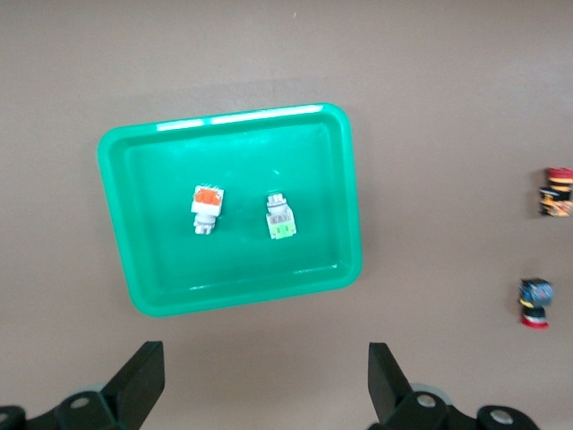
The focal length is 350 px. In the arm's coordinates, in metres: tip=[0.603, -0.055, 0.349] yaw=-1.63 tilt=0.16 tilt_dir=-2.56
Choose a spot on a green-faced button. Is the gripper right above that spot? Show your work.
Green-faced button: at (278, 216)
Going straight down, the gripper lands at: (258, 210)
Error right in the image ≈ 0.027 m
Error up in the image ≈ -0.003 m
Image right, in the arm's axes = (cos(yaw), sin(yaw)) = (cos(-1.63), sin(-1.63)) = (-0.059, -0.998)
Image up, in the arm's axes = (-sin(yaw), cos(yaw)) = (0.998, -0.059)
Move = error right × image right + error up × image up = 0.027 × (-0.059, -0.998) + (-0.003) × (0.998, -0.059) = (-0.005, -0.027) m
New position = tip + move = (0.603, -0.055) + (-0.005, -0.027) = (0.598, -0.082) m
Distance to move = √((-0.005)² + (-0.027)²) = 0.027 m
Lined up (within 0.02 m)? 0.027 ≥ 0.02, so no
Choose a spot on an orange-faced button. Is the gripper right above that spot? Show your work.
Orange-faced button: at (208, 206)
Going straight down, the gripper lands at: (258, 210)
Error right in the image ≈ -0.067 m
Error up in the image ≈ 0.014 m
Image right, in the arm's axes = (cos(yaw), sin(yaw)) = (cos(-1.63), sin(-1.63)) = (-0.059, -0.998)
Image up, in the arm's axes = (-sin(yaw), cos(yaw)) = (0.998, -0.059)
Move = error right × image right + error up × image up = -0.067 × (-0.059, -0.998) + 0.014 × (0.998, -0.059) = (0.018, 0.066) m
New position = tip + move = (0.603, -0.055) + (0.018, 0.066) = (0.621, 0.011) m
Distance to move = √(0.018² + 0.066²) = 0.068 m
Lined up (within 0.02 m)? 0.068 ≥ 0.02, so no
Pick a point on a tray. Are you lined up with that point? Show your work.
Tray: at (151, 251)
Going straight down, the gripper lands at: (258, 210)
Error right in the image ≈ -0.156 m
Error up in the image ≈ -0.053 m
Image right, in the arm's axes = (cos(yaw), sin(yaw)) = (cos(-1.63), sin(-1.63)) = (-0.059, -0.998)
Image up, in the arm's axes = (-sin(yaw), cos(yaw)) = (0.998, -0.059)
Move = error right × image right + error up × image up = -0.156 × (-0.059, -0.998) + (-0.053) × (0.998, -0.059) = (-0.044, 0.159) m
New position = tip + move = (0.603, -0.055) + (-0.044, 0.159) = (0.559, 0.104) m
Distance to move = √((-0.044)² + 0.159²) = 0.165 m
Lined up (within 0.02 m)? 0.165 ≥ 0.02, so no
